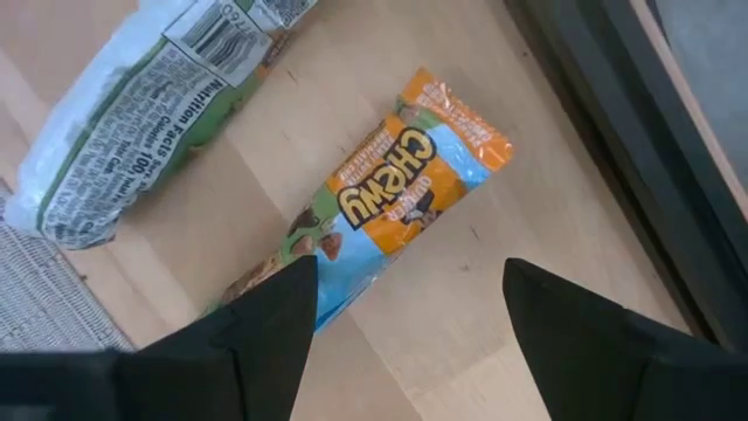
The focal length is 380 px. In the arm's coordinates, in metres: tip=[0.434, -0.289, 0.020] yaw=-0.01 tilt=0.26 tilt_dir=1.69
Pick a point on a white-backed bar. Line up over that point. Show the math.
White-backed bar: at (139, 117)
Spot straight below the gripper: (406, 257)
Gap right in the image ≈ -0.073 m
Gap up in the image ≈ 0.044 m
Image right, in the arm's axes = (cos(yaw), sin(yaw)) = (cos(-0.01), sin(-0.01)) = (1.000, -0.010)
Image up, in the arm's axes = (-sin(yaw), cos(yaw)) = (0.010, 1.000)
Move = gap right × image right + gap up × image up = -0.073 × (1.000, -0.010) + 0.044 × (0.010, 1.000) = (-0.073, 0.045) m
New position = tip + move = (0.434, -0.289) + (-0.073, 0.045) = (0.361, -0.244) m
Distance to move = √((-0.073)² + 0.045²) = 0.086 m
Lined up before moving (within 0.02 m)? 0.086 ≥ 0.02, so no
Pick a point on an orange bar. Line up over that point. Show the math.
Orange bar: at (402, 192)
Spot straight below the gripper: (406, 257)
Gap right in the image ≈ -0.002 m
Gap up in the image ≈ 0.024 m
Image right, in the arm's axes = (cos(yaw), sin(yaw)) = (cos(-0.01), sin(-0.01)) = (1.000, -0.010)
Image up, in the arm's axes = (-sin(yaw), cos(yaw)) = (0.010, 1.000)
Move = gap right × image right + gap up × image up = -0.002 × (1.000, -0.010) + 0.024 × (0.010, 1.000) = (-0.002, 0.024) m
New position = tip + move = (0.434, -0.289) + (-0.002, 0.024) = (0.432, -0.265) m
Distance to move = √((-0.002)² + 0.024²) = 0.024 m
Lined up before moving (within 0.02 m)? 0.024 ≥ 0.02, so no
